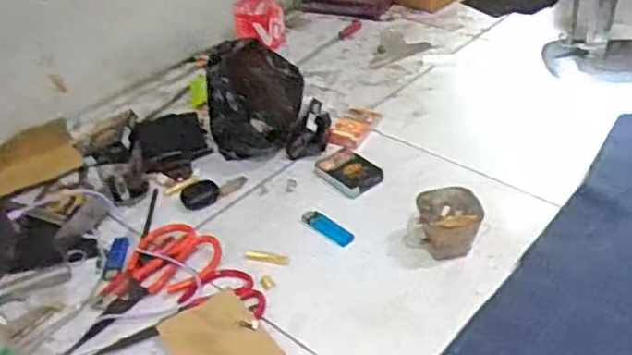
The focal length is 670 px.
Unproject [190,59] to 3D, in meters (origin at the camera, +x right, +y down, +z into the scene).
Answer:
(-0.243, -0.229, 1.298)

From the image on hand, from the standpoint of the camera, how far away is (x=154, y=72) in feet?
3.990

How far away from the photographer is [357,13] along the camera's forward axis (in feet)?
4.786

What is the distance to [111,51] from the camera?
3.599ft

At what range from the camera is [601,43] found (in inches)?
47.16

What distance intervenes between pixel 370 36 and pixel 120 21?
502 millimetres

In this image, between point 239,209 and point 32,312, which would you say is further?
point 239,209

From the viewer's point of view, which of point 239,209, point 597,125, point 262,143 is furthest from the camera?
point 597,125

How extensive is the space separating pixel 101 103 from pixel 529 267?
755 millimetres

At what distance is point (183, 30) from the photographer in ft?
4.055

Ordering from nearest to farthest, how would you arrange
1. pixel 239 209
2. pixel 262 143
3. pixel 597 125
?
pixel 239 209
pixel 262 143
pixel 597 125

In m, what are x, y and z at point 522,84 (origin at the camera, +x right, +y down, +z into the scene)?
(0.384, -0.173, 1.243)

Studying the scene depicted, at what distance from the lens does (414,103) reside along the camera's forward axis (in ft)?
3.806

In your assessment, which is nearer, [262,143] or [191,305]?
[191,305]

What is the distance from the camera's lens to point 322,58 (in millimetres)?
1292

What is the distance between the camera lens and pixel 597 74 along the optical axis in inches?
47.30

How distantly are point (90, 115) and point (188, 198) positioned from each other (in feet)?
1.106

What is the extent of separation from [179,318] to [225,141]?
0.348 m

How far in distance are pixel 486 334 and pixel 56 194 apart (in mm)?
666

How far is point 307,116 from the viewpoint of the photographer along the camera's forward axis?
103.2cm

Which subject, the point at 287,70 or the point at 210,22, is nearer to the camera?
the point at 287,70

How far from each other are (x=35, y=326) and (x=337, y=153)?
0.487 metres

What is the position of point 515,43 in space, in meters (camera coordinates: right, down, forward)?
(0.381, -0.256, 1.278)
